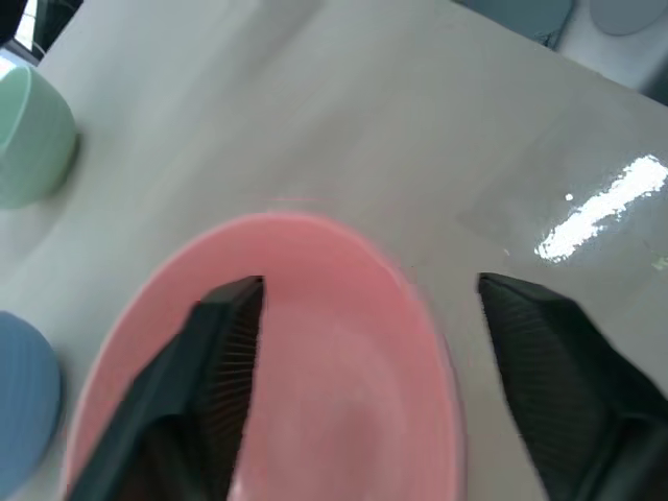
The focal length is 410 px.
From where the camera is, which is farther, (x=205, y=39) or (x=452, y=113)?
(x=205, y=39)

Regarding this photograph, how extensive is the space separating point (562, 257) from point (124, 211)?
0.30m

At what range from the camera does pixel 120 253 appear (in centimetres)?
30.6

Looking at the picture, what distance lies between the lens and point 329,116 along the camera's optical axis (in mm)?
236

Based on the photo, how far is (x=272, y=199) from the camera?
239 mm

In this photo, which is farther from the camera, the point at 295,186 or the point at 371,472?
the point at 295,186

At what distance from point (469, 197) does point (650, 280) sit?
7.1cm

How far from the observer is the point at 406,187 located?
0.634 ft

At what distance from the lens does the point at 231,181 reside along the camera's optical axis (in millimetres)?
265

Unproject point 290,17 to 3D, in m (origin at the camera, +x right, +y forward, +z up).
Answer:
(-0.031, 0.287, 0.165)

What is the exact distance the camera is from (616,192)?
0.483ft

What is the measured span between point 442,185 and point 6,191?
38.4cm

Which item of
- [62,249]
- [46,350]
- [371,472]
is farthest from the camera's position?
[62,249]

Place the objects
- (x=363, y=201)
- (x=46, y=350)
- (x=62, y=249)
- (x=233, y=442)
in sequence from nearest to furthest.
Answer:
(x=233, y=442)
(x=363, y=201)
(x=46, y=350)
(x=62, y=249)

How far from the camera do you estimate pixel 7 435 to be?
0.782 feet

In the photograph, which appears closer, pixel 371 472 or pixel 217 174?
pixel 371 472

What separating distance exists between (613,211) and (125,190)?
32.8 centimetres

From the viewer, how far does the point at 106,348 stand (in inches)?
7.11

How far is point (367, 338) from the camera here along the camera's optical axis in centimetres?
16.2

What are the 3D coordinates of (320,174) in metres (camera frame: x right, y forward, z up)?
(-0.008, 0.225, 0.042)

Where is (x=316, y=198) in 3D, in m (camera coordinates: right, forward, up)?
(-0.010, 0.221, 0.028)

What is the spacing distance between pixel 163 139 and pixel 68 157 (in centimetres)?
13.6
